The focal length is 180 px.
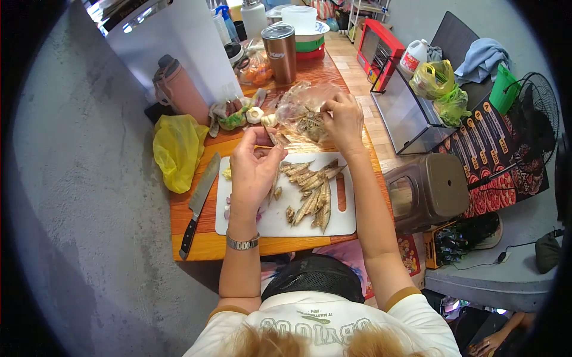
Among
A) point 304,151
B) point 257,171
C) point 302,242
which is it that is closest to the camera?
point 257,171

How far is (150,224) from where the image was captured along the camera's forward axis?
13.41 inches

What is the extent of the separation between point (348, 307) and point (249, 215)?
237 mm

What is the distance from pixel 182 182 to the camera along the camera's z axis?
1.338ft

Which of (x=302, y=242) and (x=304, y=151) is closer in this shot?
(x=302, y=242)

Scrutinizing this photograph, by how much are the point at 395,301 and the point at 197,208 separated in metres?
0.466

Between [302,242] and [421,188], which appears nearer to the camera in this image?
[302,242]

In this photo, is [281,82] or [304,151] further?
[281,82]

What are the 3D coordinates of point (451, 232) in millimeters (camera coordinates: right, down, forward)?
(1064, 345, 811)

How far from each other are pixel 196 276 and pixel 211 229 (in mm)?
303

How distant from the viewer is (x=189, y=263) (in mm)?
512

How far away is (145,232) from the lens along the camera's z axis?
313 mm

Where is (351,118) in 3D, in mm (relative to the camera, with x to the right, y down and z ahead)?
(122, -121, 332)

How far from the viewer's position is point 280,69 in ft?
1.539

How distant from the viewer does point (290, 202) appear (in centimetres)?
40.9

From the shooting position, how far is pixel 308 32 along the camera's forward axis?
51.0cm

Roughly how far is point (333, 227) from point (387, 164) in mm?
994

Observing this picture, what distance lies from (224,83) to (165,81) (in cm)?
16.6

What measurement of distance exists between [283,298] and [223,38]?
0.771 meters

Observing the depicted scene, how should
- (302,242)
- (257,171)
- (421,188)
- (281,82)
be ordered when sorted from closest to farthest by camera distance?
(257,171), (302,242), (281,82), (421,188)

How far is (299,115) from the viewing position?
18.43 inches

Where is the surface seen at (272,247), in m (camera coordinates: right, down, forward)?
(-0.039, 0.154, 0.398)

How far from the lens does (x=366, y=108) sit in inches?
51.18
